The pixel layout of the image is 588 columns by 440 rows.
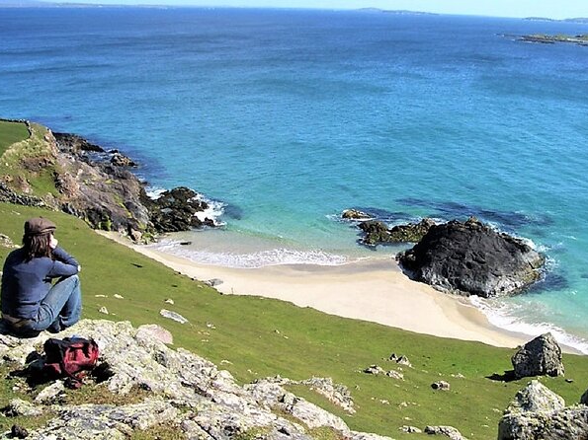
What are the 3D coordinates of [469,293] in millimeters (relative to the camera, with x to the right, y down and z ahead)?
(19516, 8173, 62539)

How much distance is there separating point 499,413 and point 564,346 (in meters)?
24.9

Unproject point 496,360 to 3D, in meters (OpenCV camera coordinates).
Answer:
(15.54, 10.80, 43.19)

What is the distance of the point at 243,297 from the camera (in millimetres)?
49863

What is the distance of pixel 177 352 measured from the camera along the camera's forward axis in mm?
24667

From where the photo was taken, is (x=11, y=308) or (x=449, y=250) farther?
(x=449, y=250)

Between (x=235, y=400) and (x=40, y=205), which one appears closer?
(x=235, y=400)

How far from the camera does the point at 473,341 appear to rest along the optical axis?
1874 inches

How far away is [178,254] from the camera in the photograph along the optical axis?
69714 mm

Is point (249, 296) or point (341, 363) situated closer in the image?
point (341, 363)

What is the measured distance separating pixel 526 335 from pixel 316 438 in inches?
1669

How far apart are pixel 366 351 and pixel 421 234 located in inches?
1460

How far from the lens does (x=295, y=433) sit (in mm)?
17065

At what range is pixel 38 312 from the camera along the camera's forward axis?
55.7 ft

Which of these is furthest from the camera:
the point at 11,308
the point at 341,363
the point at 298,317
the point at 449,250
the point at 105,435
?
the point at 449,250

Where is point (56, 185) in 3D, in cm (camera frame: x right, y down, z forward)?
(-2818, -405, 6816)

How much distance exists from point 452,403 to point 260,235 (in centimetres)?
4837

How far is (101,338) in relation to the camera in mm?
18553

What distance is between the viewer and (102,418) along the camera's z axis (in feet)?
47.6

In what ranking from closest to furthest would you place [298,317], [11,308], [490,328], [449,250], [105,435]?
[105,435] < [11,308] < [298,317] < [490,328] < [449,250]

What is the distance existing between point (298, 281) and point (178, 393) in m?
46.3

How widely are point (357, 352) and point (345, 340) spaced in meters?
3.13

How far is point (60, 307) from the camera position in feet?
57.8
